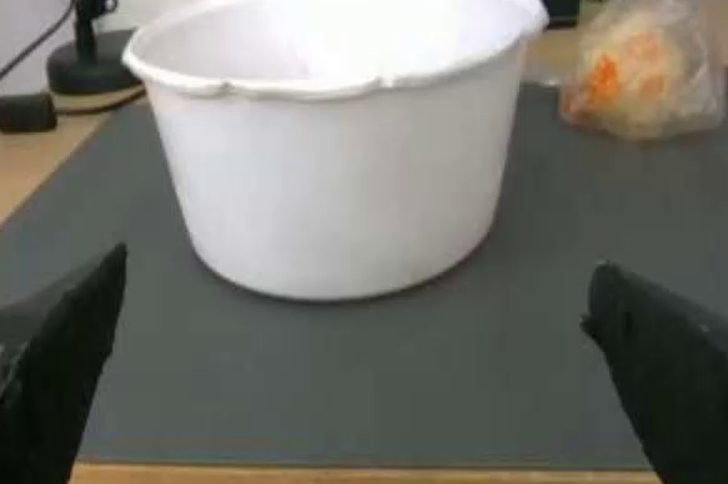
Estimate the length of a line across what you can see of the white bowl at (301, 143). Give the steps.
Real span ≈ 17.3 cm
Endpoints: (169, 167), (515, 105)
Span in the image = √((515 - 169)² + (167 - 105)²) = 352 px
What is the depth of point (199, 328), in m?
0.303
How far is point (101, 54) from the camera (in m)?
0.670
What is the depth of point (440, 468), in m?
0.227
